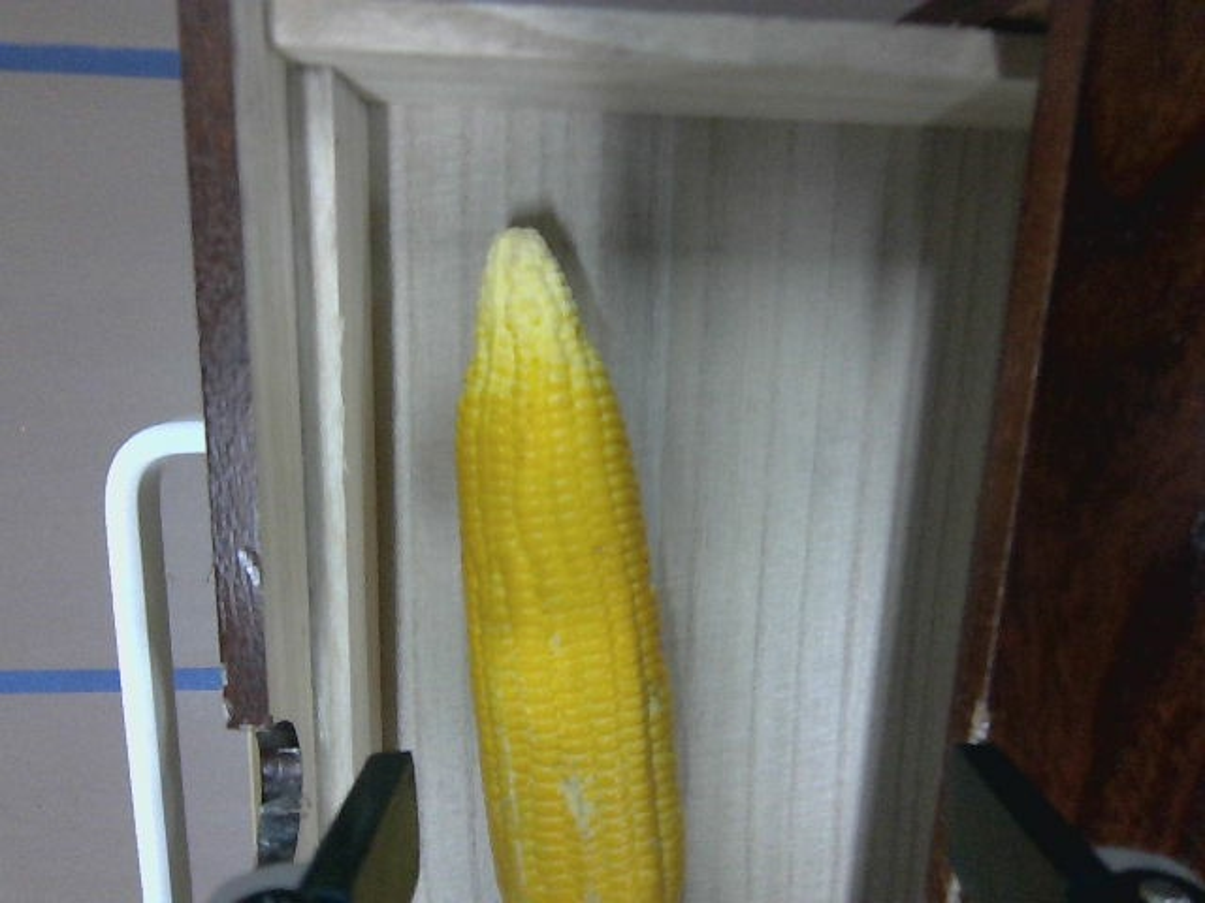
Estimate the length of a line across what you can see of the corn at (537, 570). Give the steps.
Physical span ≈ 4.4 cm
Edge pixels: (465, 577), (649, 560)
Span in pixels = √((649 − 465)² + (577 − 560)²) = 185 px
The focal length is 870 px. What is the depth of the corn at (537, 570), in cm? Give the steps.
Distance = focal length × physical span ÷ span in pixels = 870 × 4.4 ÷ 185 = 20.7 cm
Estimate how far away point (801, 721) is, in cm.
26.1
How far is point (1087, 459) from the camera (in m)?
0.162
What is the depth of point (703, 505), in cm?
24.5
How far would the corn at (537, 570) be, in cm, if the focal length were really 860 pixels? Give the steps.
Distance = focal length × physical span ÷ span in pixels = 860 × 4.4 ÷ 185 = 20.5 cm
